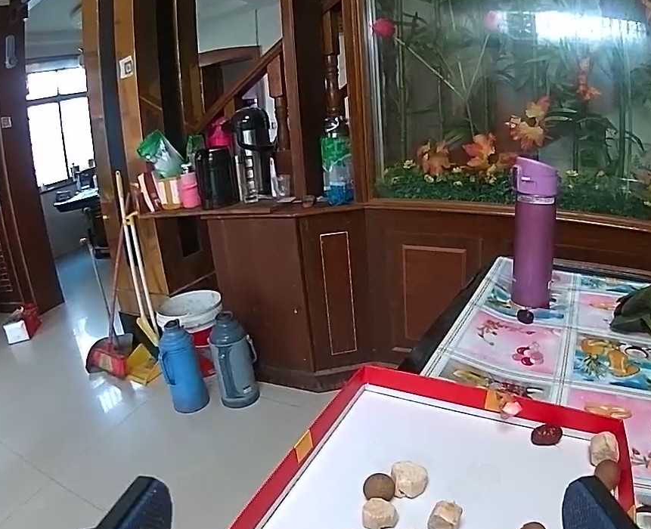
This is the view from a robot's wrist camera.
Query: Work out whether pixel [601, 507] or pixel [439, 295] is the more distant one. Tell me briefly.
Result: Pixel [439, 295] is farther.
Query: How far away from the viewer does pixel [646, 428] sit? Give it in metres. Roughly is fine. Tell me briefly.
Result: Around 0.4 m.
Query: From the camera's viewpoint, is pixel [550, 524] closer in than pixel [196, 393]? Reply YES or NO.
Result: YES
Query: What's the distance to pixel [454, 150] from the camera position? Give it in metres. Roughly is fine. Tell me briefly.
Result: Roughly 1.5 m from the viewpoint.
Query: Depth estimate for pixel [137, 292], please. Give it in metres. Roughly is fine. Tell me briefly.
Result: Maybe 2.1 m.
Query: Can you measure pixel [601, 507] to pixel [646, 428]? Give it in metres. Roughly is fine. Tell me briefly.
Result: Around 0.4 m.
